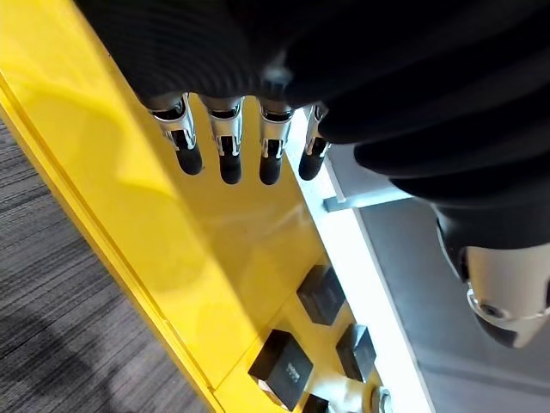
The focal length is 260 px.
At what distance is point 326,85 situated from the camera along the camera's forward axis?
0.057m

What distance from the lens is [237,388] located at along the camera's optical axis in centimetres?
43.6

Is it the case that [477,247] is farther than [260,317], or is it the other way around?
[260,317]

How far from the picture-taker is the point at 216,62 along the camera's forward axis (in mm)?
64

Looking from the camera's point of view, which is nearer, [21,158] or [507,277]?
[507,277]

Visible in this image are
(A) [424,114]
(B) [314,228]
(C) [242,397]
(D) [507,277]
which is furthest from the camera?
(B) [314,228]

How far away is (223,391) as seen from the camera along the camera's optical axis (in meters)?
0.421

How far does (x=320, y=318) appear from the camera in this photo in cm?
56.5

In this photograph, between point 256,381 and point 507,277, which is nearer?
point 507,277

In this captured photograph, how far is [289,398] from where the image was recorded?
1.523ft

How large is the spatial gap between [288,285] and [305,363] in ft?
0.472

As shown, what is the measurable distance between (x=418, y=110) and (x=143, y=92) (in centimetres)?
7.9

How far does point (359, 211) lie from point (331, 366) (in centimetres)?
56.7

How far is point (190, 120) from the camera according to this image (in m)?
0.133

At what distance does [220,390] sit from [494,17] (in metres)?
0.505

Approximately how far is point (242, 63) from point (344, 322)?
0.712 m

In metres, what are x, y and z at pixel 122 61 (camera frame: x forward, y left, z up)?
(0.068, 0.041, 0.040)

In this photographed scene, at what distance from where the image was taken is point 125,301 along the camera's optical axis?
55.8 cm

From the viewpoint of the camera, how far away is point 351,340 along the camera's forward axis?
2.125 feet

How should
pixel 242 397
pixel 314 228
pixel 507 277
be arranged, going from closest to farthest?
pixel 507 277 < pixel 242 397 < pixel 314 228

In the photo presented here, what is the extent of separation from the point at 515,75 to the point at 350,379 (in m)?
0.791

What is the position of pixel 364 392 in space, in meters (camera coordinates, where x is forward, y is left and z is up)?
(0.726, -0.236, -0.493)

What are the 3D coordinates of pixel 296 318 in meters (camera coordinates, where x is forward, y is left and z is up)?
(0.543, -0.034, -0.215)
